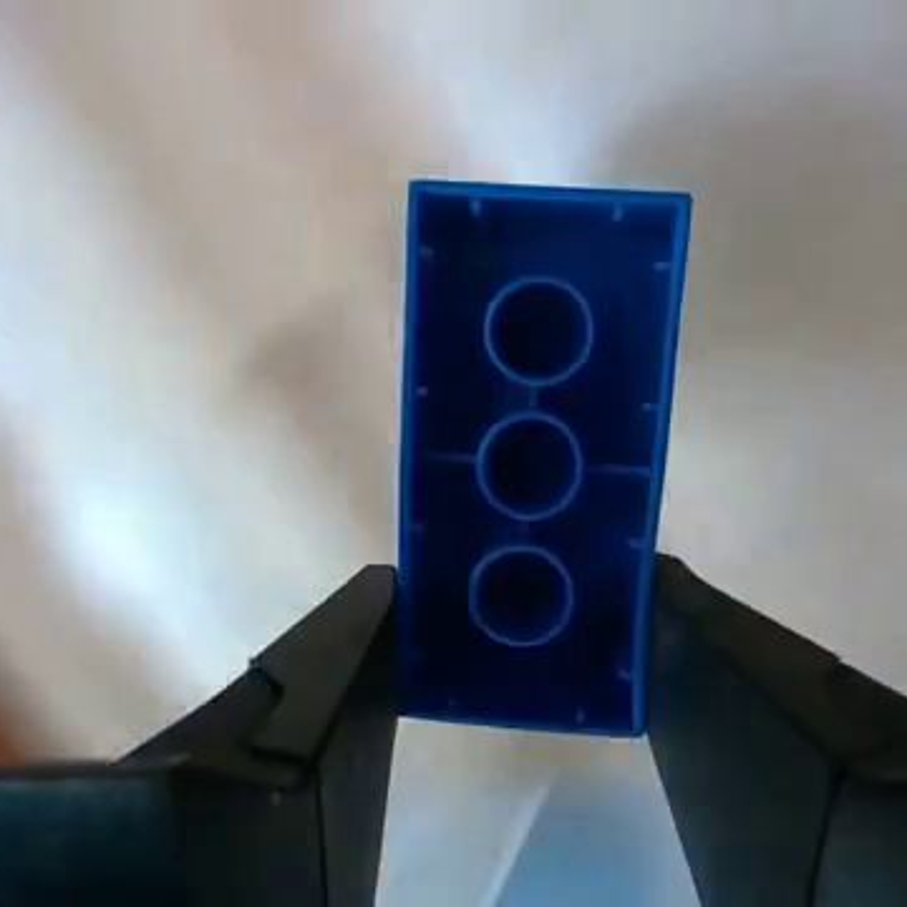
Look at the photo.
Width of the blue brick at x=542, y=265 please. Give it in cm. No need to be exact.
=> around 3 centimetres
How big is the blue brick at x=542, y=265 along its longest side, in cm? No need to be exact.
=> around 6 centimetres
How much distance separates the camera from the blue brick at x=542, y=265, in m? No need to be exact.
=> around 0.09 metres
